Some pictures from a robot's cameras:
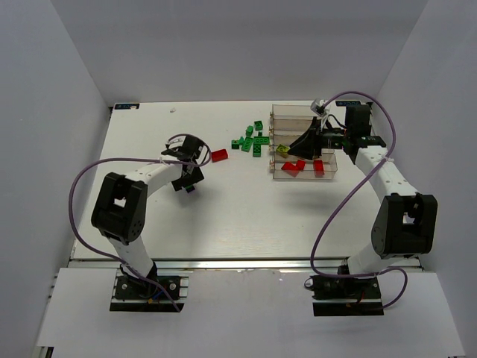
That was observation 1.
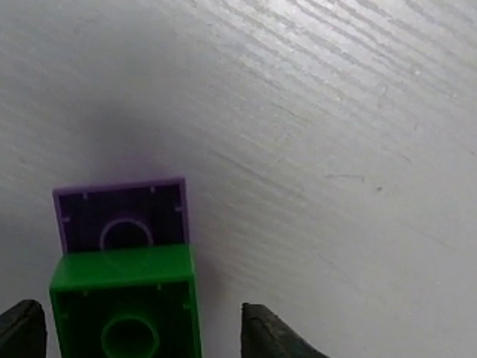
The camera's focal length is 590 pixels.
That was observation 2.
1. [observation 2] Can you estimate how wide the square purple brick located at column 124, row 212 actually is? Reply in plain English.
The square purple brick located at column 124, row 212 has a width of 0.015 m.
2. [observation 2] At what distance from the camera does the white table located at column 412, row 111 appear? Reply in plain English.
The white table located at column 412, row 111 sits 0.153 m from the camera.
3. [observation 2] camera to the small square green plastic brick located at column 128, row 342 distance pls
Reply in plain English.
As far as I can tell, the small square green plastic brick located at column 128, row 342 is 0.135 m from the camera.
